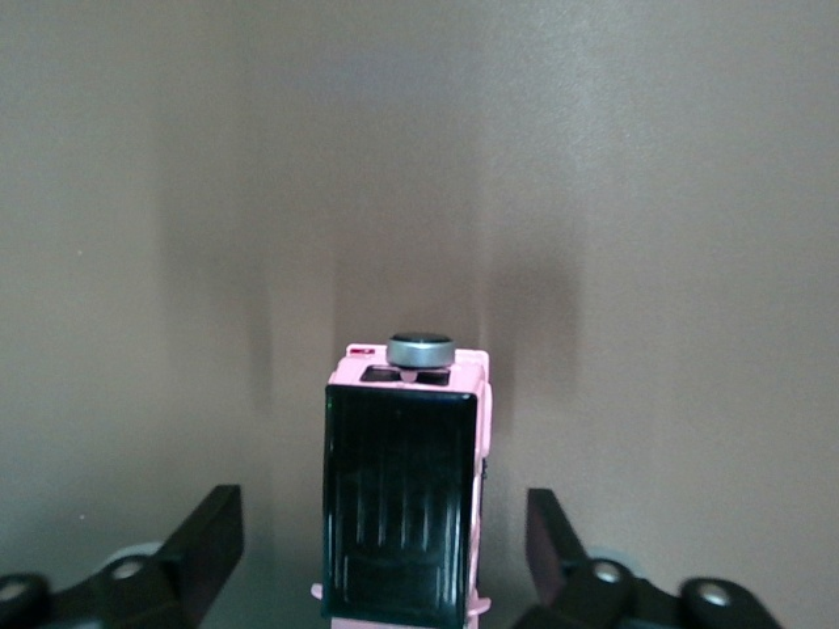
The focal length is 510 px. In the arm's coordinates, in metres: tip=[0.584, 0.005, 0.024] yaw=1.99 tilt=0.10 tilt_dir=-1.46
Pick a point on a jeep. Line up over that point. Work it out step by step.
Jeep: at (386, 524)
Where the gripper would land: (389, 501)
Offset right in the picture ≈ 0.003 m
Offset up in the picture ≈ 0.007 m (measured parallel to the ground, though from here the point appears below the landing spot)
Picture right, in the arm's axes = (cos(yaw), sin(yaw)) = (cos(1.99), sin(1.99)) = (-0.407, 0.913)
Picture up, in the arm's axes = (-sin(yaw), cos(yaw)) = (-0.913, -0.407)
Move = offset right × picture right + offset up × picture up = 0.003 × (-0.407, 0.913) + 0.007 × (-0.913, -0.407) = (-0.008, 0.000) m
New position = tip + move = (0.584, 0.005) + (-0.008, 0.000) = (0.576, 0.005) m
Distance to move = √((-0.008)² + 0.000²) = 0.008 m
Lined up already (within 0.02 m)? 0.008 < 0.02, so yes
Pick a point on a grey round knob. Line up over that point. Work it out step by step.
Grey round knob: at (421, 347)
Where the gripper would land: (389, 501)
Offset right in the picture ≈ 0.012 m
Offset up in the picture ≈ 0.052 m
Picture right, in the arm's axes = (cos(yaw), sin(yaw)) = (cos(1.99), sin(1.99)) = (-0.407, 0.913)
Picture up, in the arm's axes = (-sin(yaw), cos(yaw)) = (-0.913, -0.407)
Move = offset right × picture right + offset up × picture up = 0.012 × (-0.407, 0.913) + 0.052 × (-0.913, -0.407) = (-0.052, -0.010) m
New position = tip + move = (0.584, 0.005) + (-0.052, -0.010) = (0.532, -0.005) m
Distance to move = √((-0.052)² + (-0.010)²) = 0.053 m
Lined up already (within 0.02 m)? 0.053 ≥ 0.02, so no
